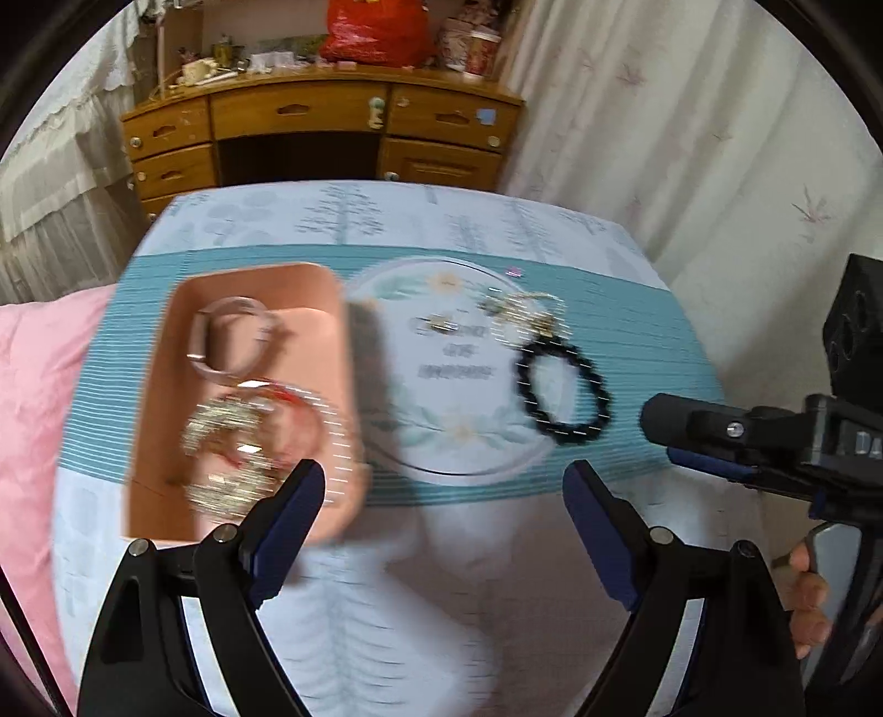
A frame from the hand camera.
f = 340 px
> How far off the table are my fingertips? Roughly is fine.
about 71 mm
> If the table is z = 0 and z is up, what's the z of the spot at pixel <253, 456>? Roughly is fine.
about 17 mm
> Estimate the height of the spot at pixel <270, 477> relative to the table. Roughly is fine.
about 18 mm
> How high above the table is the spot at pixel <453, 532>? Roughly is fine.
about 0 mm
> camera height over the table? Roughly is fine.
about 198 mm
